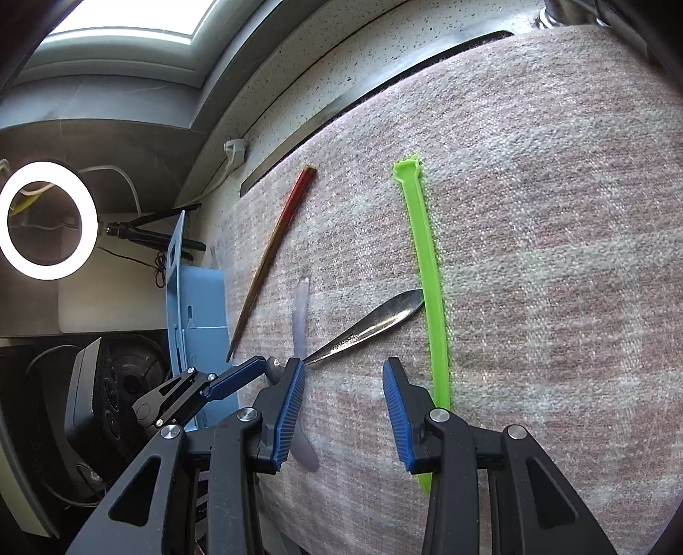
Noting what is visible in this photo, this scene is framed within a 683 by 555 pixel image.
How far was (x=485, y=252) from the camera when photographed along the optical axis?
8.9 centimetres

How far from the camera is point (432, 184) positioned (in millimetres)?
102

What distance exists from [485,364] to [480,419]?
0.02m

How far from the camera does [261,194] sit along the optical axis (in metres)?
0.21

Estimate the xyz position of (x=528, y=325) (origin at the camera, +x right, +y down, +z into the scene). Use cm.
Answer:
(6.7, 1.0, 7.8)

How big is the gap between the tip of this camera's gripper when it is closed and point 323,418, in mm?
56

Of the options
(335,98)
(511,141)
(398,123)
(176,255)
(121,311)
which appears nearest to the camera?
(511,141)

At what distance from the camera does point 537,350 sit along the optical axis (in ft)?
0.24

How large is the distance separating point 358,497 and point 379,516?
0.068 feet

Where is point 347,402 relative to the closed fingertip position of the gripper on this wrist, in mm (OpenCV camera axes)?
(2, 25, 16)

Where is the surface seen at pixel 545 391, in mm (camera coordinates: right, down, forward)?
(74, 35, 71)

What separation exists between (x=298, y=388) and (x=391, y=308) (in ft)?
0.18

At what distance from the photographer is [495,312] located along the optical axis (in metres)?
0.09

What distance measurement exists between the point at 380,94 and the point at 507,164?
0.09m

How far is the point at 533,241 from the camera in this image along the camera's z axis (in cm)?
7.5

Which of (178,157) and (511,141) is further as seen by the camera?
(178,157)

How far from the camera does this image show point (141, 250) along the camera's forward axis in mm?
469

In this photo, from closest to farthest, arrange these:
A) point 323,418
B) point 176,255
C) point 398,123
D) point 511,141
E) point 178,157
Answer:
point 511,141
point 398,123
point 323,418
point 176,255
point 178,157

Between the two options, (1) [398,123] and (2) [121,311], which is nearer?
(1) [398,123]

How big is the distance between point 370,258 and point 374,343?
0.139 ft

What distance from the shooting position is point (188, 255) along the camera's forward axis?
0.49 meters

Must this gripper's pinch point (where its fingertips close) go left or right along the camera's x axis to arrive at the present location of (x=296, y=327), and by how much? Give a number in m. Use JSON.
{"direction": "left", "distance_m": 0.033}

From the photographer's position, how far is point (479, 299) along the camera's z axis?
0.301 ft

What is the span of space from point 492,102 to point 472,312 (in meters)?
0.09

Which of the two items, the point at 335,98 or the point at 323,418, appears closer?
the point at 323,418

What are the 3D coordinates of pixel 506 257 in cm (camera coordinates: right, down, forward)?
(6.0, -1.5, 8.3)

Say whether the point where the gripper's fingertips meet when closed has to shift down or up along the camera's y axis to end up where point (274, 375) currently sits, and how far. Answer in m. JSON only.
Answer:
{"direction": "down", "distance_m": 0.026}
